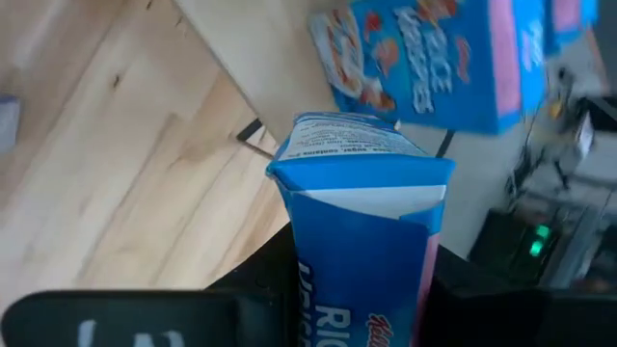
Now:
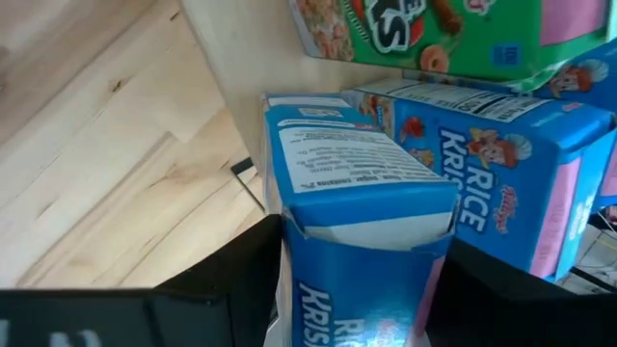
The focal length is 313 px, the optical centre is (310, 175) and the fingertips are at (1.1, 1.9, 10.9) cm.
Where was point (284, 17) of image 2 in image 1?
out of view
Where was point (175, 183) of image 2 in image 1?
[191, 161]
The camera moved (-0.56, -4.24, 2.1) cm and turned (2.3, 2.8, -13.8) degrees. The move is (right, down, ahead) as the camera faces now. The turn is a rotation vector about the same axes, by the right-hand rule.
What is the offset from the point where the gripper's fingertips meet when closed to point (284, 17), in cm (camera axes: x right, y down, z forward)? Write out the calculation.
In image 1: out of view, so can't triangulate
Depth by eye ≈ 16.5 cm
Right of the camera = (x − centre x) × depth / focal length = (284 − 310) × 16.5 / 313 = -1.4 cm
Down from the camera = (y − centre y) × depth / focal length = (17 − 175) × 16.5 / 313 = -8.3 cm
Offset = (right, down, depth) − fingertips = (-1.4, -8.3, 16.5) − (1.1, 1.9, 10.9) = (-2.5, -10.2, 5.6) cm
Between the fingers? no
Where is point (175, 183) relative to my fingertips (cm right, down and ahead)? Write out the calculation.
In image 1: (191, 161)
Lens distortion: small
With the camera's turn undone = (191, 161) rotated by (-2.3, -2.8, 13.8) degrees = (179, 143)
Shift in y = 143 − 183 = -40 px
Pixels from centre = 143 − 175 = -32 px
Depth = (focal length × move down − pixels from centre × move ahead) / shift = (313 × (-4.24) − (-32) × 2.1) / (-40) = (-1327.12 − (-67.2)) / (-40) = -1259.92 / (-40) = 31.5 cm
Right of the camera = (x − centre x) × depth / focal length = (175 − 310) × 31.5 / 313 = -13.6 cm
Down from the camera = (y − centre y) × depth / focal length = (183 − 175) × 31.5 / 313 = 0.8 cm
Offset = (right, down, depth) − fingertips = (-13.6, 0.8, 31.5) − (1.1, 1.9, 10.9) = (-14.7, -1.1, 20.6) cm
Between the fingers? no
